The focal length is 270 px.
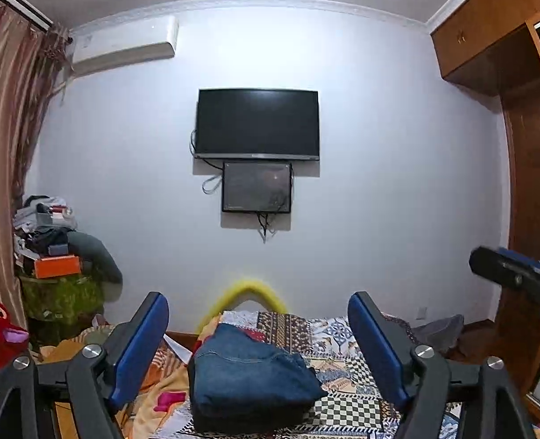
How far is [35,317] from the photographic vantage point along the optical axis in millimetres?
1091

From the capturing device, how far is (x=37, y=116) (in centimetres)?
135.0

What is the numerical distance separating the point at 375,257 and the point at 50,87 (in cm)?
269.2

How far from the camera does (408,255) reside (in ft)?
5.49

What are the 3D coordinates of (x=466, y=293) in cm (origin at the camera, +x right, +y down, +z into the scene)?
(159.3, 58.6, 171.7)

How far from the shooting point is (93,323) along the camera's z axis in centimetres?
135.6

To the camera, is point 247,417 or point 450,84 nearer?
point 247,417

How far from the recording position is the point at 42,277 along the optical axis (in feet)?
3.36

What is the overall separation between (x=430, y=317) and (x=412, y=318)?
0.588ft

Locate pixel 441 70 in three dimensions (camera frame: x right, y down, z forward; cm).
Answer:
(136.6, -117.4, 160.2)

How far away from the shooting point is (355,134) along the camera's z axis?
1619mm

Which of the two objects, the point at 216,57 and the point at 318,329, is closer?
the point at 318,329

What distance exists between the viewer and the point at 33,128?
1.33 meters

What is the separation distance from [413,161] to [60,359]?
2139 millimetres

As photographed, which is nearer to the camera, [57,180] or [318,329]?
[318,329]

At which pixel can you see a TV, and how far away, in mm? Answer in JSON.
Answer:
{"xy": [258, 124], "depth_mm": 1526}

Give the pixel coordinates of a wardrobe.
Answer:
(532, 204)

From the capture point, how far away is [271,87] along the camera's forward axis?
1579 millimetres

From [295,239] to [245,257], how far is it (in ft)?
1.05
